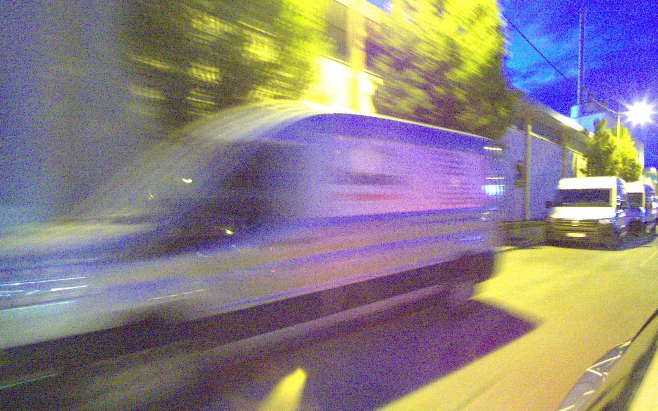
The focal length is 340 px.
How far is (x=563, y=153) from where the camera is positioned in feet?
92.0

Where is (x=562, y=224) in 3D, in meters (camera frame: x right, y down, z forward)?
(8.25, 0.77, 11.79)

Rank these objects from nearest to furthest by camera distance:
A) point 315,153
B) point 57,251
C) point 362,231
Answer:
point 57,251 < point 315,153 < point 362,231

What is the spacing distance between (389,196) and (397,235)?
1.33 ft

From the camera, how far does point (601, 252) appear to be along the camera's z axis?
34.1 feet

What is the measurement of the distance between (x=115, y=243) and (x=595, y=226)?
13626 millimetres

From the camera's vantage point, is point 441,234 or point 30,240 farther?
point 441,234

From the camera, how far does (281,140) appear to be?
283cm

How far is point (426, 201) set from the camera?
3.95m

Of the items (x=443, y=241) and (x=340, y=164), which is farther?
(x=443, y=241)

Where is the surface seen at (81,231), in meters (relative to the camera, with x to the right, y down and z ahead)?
(-1.54, 0.18, 2.16)

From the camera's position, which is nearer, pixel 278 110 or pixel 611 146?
pixel 278 110

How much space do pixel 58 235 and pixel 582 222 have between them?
13970mm

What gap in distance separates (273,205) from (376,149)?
1.37 metres

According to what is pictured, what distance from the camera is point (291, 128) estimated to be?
2923 mm

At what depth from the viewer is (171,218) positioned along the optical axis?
89.2 inches

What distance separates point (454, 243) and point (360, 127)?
6.34 feet

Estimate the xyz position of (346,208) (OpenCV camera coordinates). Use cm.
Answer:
(21, 7, 325)

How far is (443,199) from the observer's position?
4.13 metres

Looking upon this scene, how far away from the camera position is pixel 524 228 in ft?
56.8

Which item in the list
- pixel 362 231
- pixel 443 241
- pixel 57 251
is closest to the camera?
pixel 57 251

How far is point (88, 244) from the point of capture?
205 centimetres

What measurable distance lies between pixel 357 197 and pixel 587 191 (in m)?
13.4
